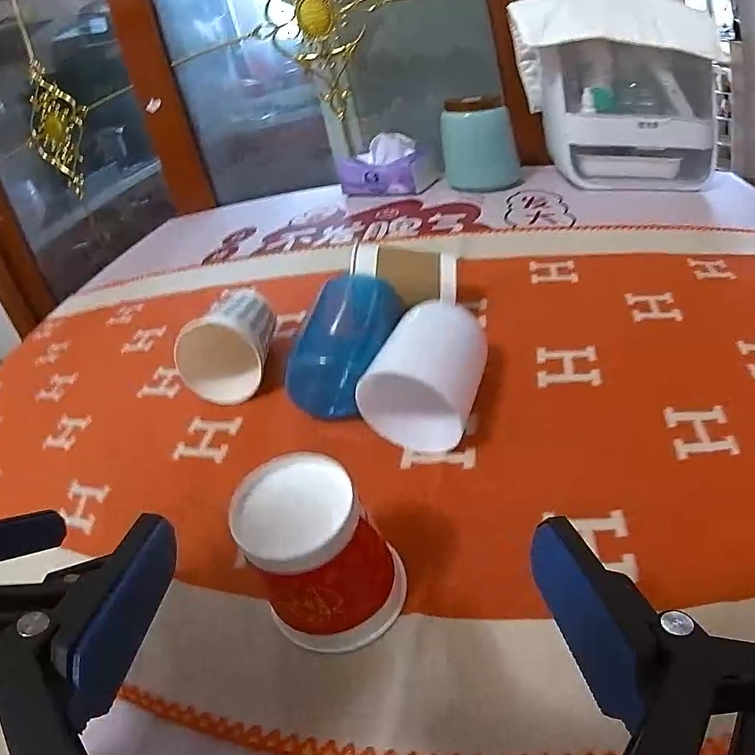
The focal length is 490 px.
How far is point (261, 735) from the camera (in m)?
0.184
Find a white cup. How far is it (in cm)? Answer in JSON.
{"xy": [418, 388], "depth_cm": 27.4}
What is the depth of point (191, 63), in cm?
75.0
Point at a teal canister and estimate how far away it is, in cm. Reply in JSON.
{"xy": [479, 149], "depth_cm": 61.8}
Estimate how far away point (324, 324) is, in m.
0.342
